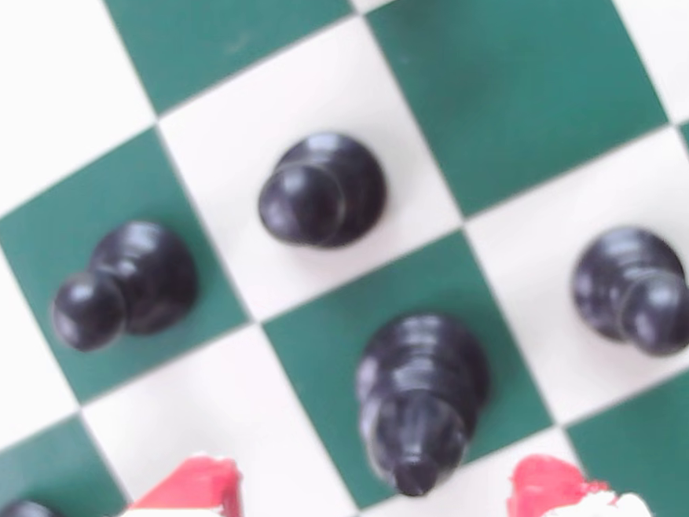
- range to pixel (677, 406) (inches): 6
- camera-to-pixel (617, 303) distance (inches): 5
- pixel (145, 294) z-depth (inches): 6
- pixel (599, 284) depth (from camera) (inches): 6
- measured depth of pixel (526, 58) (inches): 6
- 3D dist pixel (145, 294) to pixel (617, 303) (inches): 3
